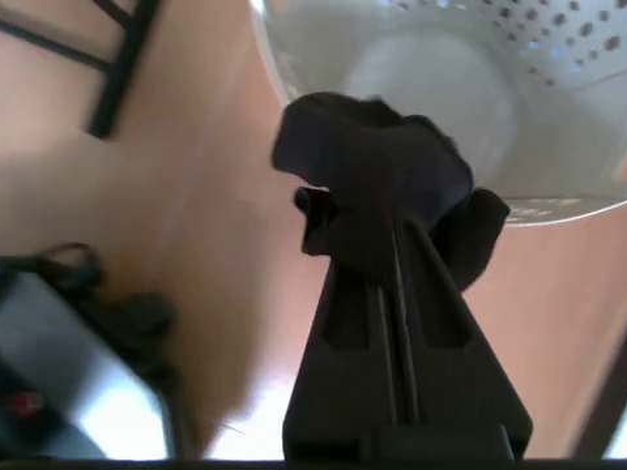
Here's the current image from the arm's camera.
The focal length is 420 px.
Please report the distance between the lens and the spot at (585, 384).
Answer:
28.1 in.
In the actual world, the spot at (165, 278) is how far from the spot at (434, 85)?
Answer:
23.2 in.
Say the depth of the spot at (107, 31).
Answer:
31.8 in.
Could you estimate how much farther the spot at (165, 278) is from the camera than the spot at (516, 60)?
Answer:
5.5 in.
13 in — is the spot at (186, 167) closer than that to the camera?
Answer:
No.
Can you estimate how far the spot at (107, 31) is from the spot at (585, 384)?
Answer:
42.1 in.
